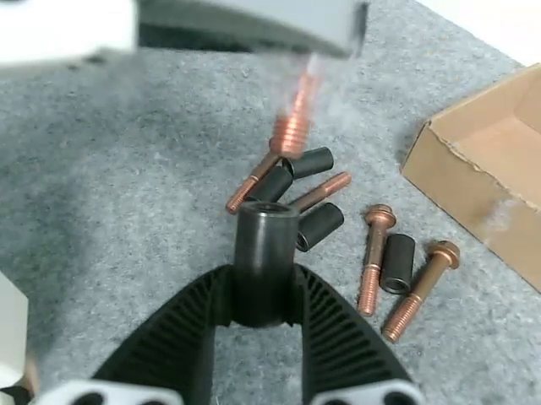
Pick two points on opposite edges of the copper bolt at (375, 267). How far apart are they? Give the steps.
True size ≈ 7.2 cm
Edge pixels: (372, 314), (381, 204)
Size in the image = √((381 - 372)² + (314 - 204)²) = 110 px
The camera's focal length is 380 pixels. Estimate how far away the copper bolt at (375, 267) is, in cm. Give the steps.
Distance = focal length · true size / size in the image = 380 · 7.2 / 110 = 24.9 cm
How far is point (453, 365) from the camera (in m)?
0.207
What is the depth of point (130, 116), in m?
0.300
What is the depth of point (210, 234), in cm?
24.2
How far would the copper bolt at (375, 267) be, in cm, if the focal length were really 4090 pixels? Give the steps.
Distance = focal length · true size / size in the image = 4090 · 7.2 / 110 = 267.7 cm
